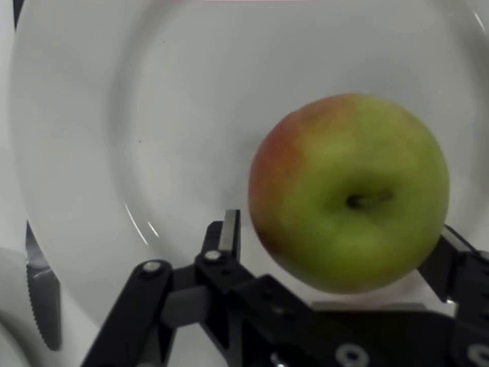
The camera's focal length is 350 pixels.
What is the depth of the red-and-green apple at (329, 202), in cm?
12.7
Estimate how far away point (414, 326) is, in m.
0.083
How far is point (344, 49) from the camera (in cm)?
16.1
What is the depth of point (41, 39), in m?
0.160
